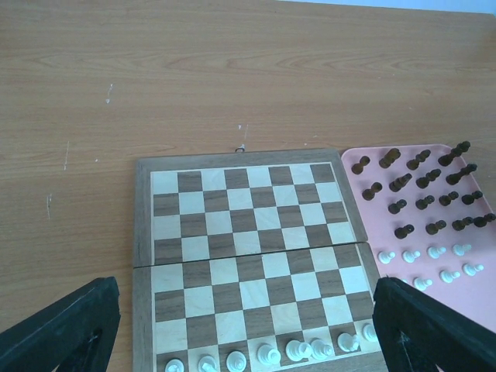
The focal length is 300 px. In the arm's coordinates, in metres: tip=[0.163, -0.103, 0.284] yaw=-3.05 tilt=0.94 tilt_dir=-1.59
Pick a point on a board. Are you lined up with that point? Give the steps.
Board: at (219, 306)
Going straight down, the gripper lands at: (210, 333)
Error right in the picture ≈ 0.009 m
Error up in the picture ≈ 0.027 m
Picture right, in the arm's axes = (cos(yaw), sin(yaw)) = (cos(-3.05), sin(-3.05)) = (-0.996, -0.091)
Picture up, in the arm's axes = (-sin(yaw), cos(yaw)) = (0.091, -0.996)
Move = error right × picture right + error up × picture up = 0.009 × (-0.996, -0.091) + 0.027 × (0.091, -0.996) = (-0.007, -0.028) m
Goal = tip + move = (0.163, -0.103) + (-0.007, -0.028) = (0.156, -0.131) m
Distance to move = √((-0.007)² + (-0.028)²) = 0.029 m
Lined up (within 0.02 m)? 0.029 ≥ 0.02, so no
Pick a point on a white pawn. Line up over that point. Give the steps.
White pawn: at (322, 350)
Going straight down, the gripper lands at: (210, 333)
Error right in the picture ≈ 0.110 m
Error up in the picture ≈ -0.015 m
Picture right, in the arm's axes = (cos(yaw), sin(yaw)) = (cos(-3.05), sin(-3.05)) = (-0.996, -0.091)
Picture up, in the arm's axes = (-sin(yaw), cos(yaw)) = (0.091, -0.996)
Move = error right × picture right + error up × picture up = 0.110 × (-0.996, -0.091) + (-0.015) × (0.091, -0.996) = (-0.111, 0.005) m
Goal = tip + move = (0.163, -0.103) + (-0.111, 0.005) = (0.052, -0.098) m
Distance to move = √((-0.111)² + 0.005²) = 0.111 m
Lined up before moving (within 0.02 m)? 0.111 ≥ 0.02, so no
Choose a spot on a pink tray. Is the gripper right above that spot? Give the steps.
Pink tray: at (469, 294)
Going straight down, the gripper lands at: (210, 333)
Error right in the picture ≈ 0.339 m
Error up in the picture ≈ 0.049 m
Picture right, in the arm's axes = (cos(yaw), sin(yaw)) = (cos(-3.05), sin(-3.05)) = (-0.996, -0.091)
Picture up, in the arm's axes = (-sin(yaw), cos(yaw)) = (0.091, -0.996)
Move = error right × picture right + error up × picture up = 0.339 × (-0.996, -0.091) + 0.049 × (0.091, -0.996) = (-0.333, -0.080) m
Goal = tip + move = (0.163, -0.103) + (-0.333, -0.080) = (-0.170, -0.183) m
Distance to move = √((-0.333)² + (-0.080)²) = 0.342 m
Lined up (within 0.02 m)? 0.342 ≥ 0.02, so no
